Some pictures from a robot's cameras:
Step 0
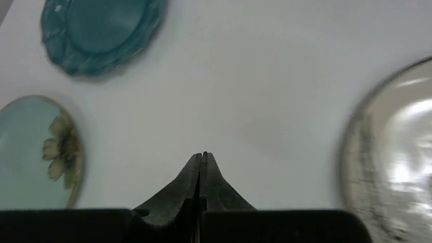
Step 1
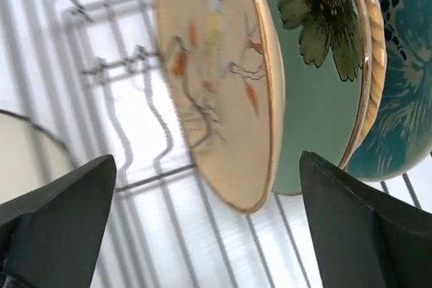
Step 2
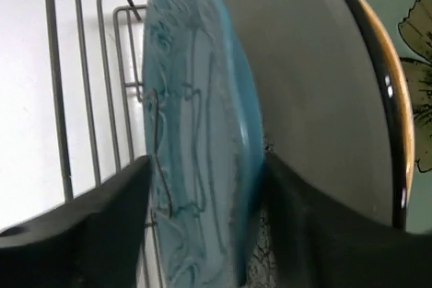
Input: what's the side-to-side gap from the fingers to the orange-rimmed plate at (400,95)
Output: 60 mm right.
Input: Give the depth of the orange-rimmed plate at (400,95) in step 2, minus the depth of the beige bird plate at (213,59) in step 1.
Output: -130 mm.
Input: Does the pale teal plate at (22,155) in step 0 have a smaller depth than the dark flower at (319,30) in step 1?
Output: Nope.
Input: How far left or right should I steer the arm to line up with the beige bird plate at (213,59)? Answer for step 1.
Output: 2 mm right.
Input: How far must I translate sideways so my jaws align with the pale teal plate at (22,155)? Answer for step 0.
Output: 259 mm left.
